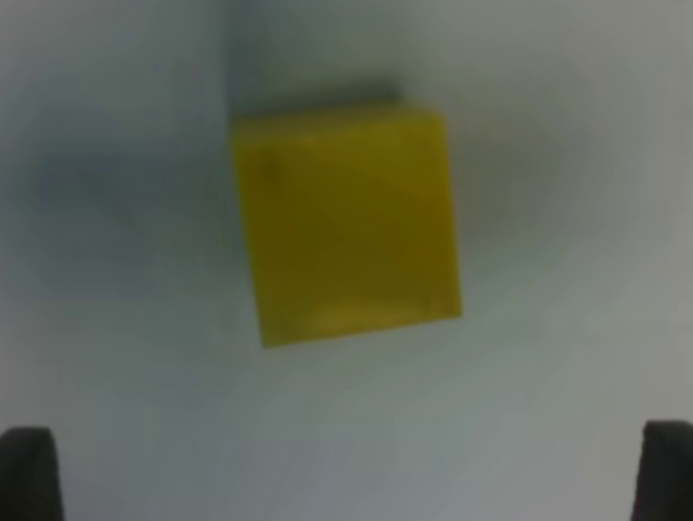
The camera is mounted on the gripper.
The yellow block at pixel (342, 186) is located 4.7 centimeters from the end effector's fingertips.
